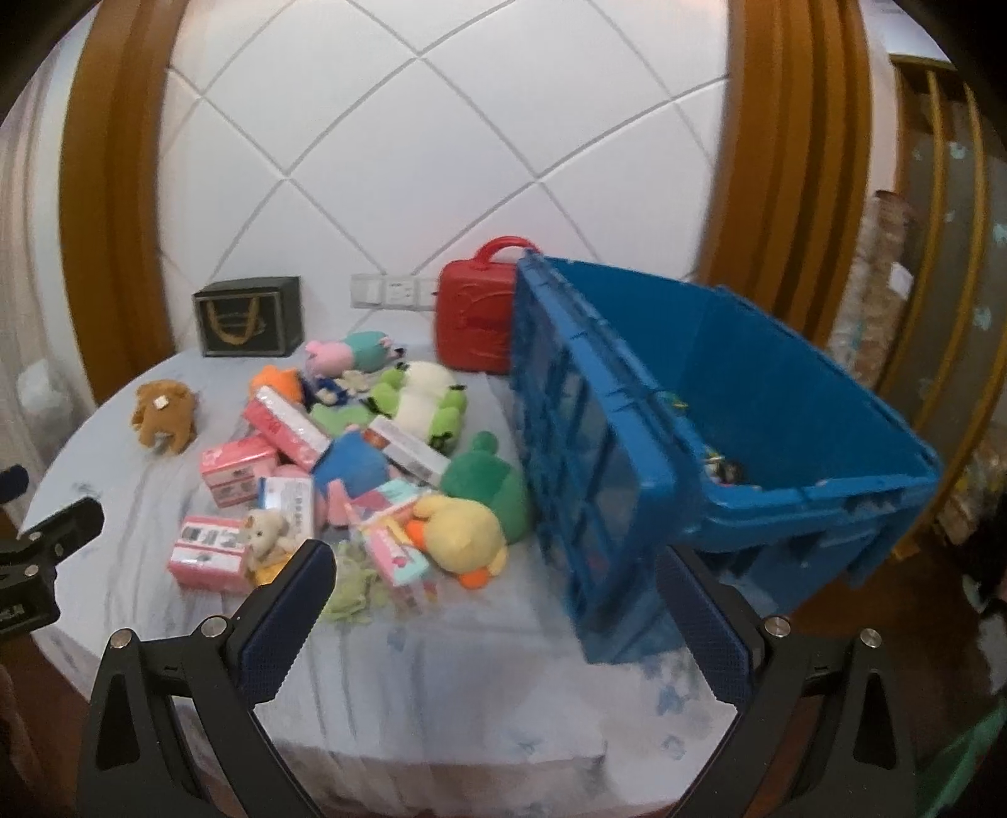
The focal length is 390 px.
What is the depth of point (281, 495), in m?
0.384
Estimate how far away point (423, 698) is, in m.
0.287
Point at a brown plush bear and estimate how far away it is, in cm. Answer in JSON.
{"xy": [165, 404], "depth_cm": 45.9}
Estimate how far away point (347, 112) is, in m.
0.607
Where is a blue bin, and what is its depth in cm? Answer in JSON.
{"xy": [582, 339], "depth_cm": 28.1}
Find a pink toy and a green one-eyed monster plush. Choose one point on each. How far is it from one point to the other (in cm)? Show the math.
Pink toy: at (232, 467), depth ≈ 40.9 cm
Green one-eyed monster plush: at (477, 476), depth ≈ 42.5 cm
Difference in the image plane ≈ 31.4 cm
Depth difference = 42.5 − 40.9 = 1.6 cm
Distance = √(difference in the image plane² + depth difference²) = √(31.4² + 1.6²) = 31.4 cm
